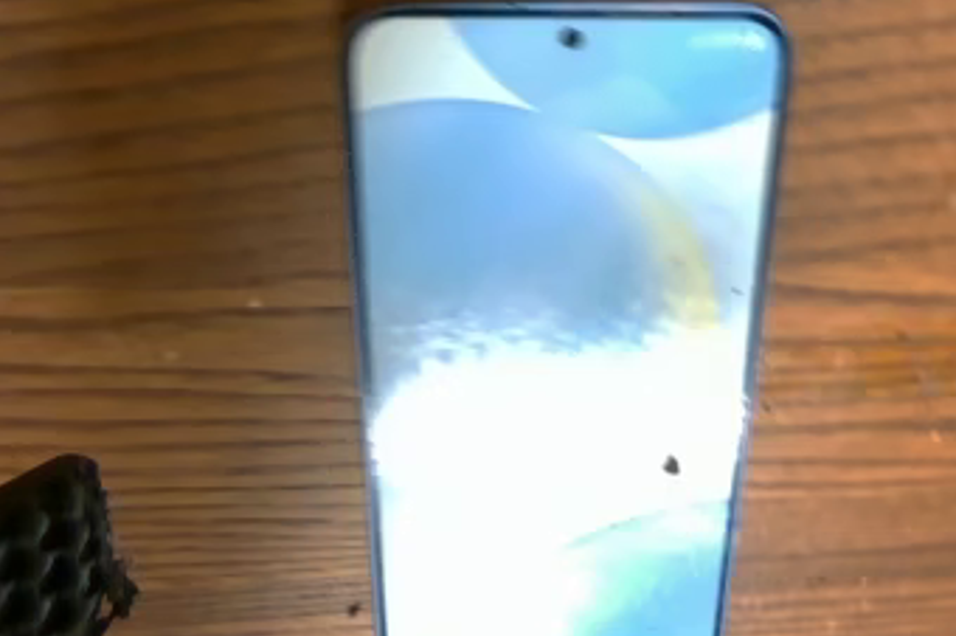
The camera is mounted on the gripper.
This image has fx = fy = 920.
Relative to the gripper, how far over to the left or right is the phone @ x=566, y=122?
right: 0.3 centimeters

How far does the arm still need to advance before the fingertips are even with the phone @ x=566, y=122?
~7.2 centimeters

Determine, in the wrist camera frame, whether the TCP must shift up or down to point straight at the phone @ x=566, y=122.
up

